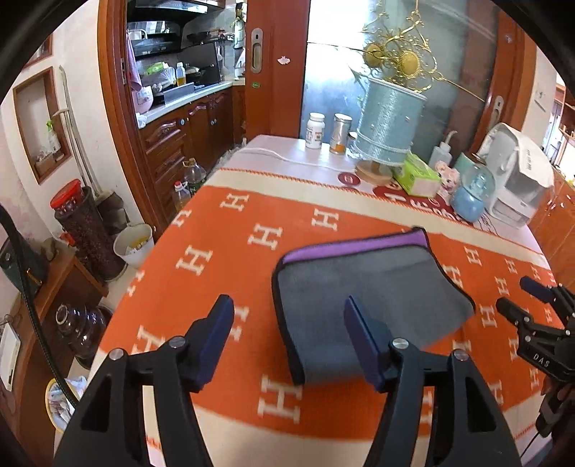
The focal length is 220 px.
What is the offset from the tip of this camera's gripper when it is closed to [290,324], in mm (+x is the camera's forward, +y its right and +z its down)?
(109, 5, 57)

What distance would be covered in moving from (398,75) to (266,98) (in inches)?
16.92

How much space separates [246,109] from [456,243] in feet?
2.445

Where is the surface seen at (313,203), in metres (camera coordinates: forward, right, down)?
(0.425, 0.054, -0.078)

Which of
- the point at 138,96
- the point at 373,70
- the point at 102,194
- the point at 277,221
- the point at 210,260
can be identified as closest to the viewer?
the point at 210,260

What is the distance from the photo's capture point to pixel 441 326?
0.787ft

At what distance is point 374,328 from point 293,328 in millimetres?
163

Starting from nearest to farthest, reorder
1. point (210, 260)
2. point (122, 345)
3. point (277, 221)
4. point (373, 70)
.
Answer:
point (122, 345) < point (210, 260) < point (277, 221) < point (373, 70)

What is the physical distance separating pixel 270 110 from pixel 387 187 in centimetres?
44.4

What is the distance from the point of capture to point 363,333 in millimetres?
86

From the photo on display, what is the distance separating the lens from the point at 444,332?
23.9 centimetres

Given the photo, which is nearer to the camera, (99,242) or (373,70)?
(373,70)

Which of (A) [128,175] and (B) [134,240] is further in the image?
(B) [134,240]

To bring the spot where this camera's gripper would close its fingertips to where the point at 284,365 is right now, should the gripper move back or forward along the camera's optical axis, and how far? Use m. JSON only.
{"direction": "forward", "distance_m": 0.096}

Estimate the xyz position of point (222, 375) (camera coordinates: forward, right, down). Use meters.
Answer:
(0.212, -0.072, 0.149)

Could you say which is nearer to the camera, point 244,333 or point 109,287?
point 244,333

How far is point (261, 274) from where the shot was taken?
0.309 m

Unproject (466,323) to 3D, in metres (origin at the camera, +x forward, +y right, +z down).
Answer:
(0.255, 0.295, 0.131)

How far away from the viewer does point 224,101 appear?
1624 mm

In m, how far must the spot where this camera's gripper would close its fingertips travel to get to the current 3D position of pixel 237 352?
0.149

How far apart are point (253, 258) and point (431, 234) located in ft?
1.182

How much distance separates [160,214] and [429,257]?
4.513ft

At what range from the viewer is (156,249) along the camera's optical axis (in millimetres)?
325

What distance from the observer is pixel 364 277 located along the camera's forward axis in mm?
302

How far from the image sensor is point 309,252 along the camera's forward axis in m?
0.333

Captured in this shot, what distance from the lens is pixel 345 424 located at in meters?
0.177

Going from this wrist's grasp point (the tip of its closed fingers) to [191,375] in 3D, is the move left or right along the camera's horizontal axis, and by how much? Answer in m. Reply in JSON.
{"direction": "left", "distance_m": 0.033}
